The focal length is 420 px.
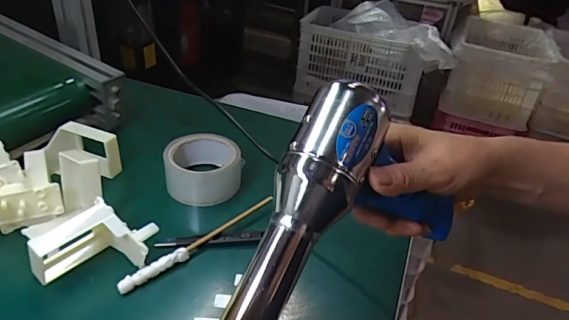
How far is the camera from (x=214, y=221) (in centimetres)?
51.3

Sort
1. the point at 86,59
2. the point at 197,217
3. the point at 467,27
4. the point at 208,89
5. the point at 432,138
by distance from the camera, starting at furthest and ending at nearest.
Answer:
the point at 208,89 → the point at 467,27 → the point at 86,59 → the point at 197,217 → the point at 432,138

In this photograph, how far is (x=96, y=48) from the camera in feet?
2.301

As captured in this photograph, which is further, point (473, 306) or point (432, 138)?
point (473, 306)

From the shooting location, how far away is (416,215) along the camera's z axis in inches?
12.54

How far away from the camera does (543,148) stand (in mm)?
332

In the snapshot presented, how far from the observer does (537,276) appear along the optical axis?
4.778 feet

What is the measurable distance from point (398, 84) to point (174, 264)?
1.553 metres

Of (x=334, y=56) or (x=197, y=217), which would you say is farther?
(x=334, y=56)

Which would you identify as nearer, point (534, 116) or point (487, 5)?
point (534, 116)

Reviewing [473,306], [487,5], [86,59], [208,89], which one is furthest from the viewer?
[208,89]

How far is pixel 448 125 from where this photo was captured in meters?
1.890

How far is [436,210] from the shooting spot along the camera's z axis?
32.2 cm

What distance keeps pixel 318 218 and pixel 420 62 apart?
5.074ft

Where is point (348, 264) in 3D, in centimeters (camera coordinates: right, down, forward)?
(6.5, 10.7, 43.3)

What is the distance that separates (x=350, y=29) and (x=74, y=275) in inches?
64.97

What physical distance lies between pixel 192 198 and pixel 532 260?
138.4cm

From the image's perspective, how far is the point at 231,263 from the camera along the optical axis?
44.1 centimetres

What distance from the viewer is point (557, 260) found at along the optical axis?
143.5 cm

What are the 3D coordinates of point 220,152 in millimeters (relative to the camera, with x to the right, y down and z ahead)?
(-85, -10, 566)

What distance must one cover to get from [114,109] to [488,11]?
236.3cm

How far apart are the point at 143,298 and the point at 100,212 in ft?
0.306

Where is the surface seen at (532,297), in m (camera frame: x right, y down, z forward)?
(0.852, 0.471, 1.448)
